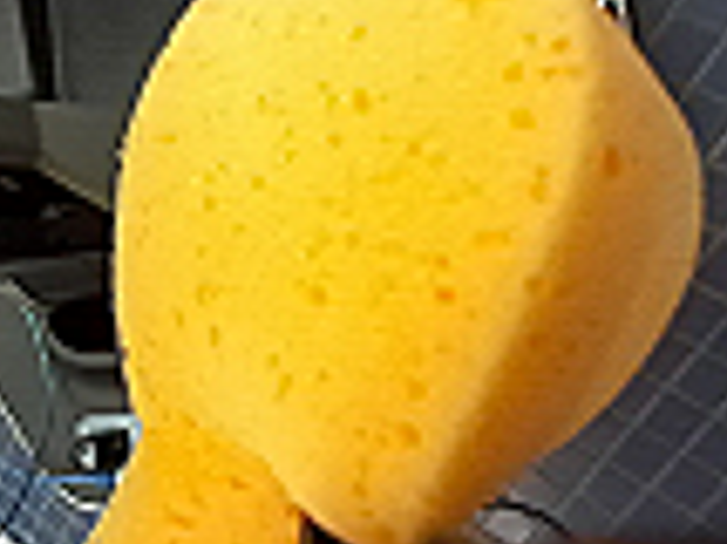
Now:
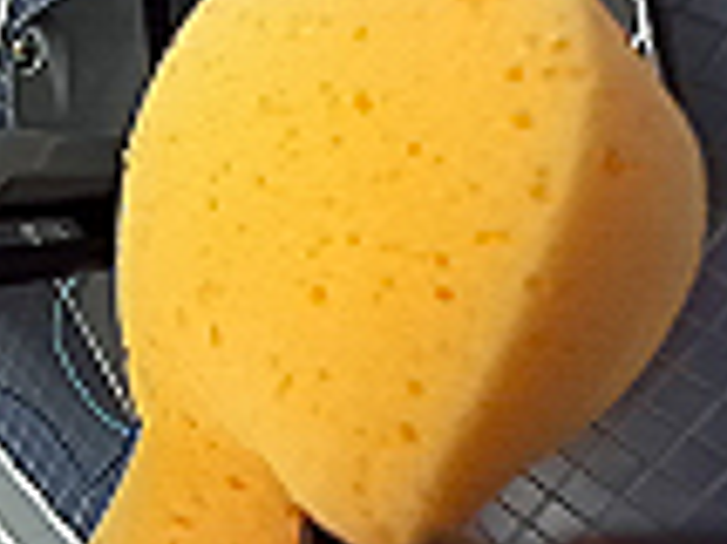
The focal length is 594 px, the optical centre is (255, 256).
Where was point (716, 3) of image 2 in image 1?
out of view
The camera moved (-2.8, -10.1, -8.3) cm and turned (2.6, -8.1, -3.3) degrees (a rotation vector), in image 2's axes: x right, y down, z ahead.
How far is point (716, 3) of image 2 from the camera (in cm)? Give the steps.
Same point in image 1: out of view, so can't triangulate
Estimated depth ≈ 56.9 cm
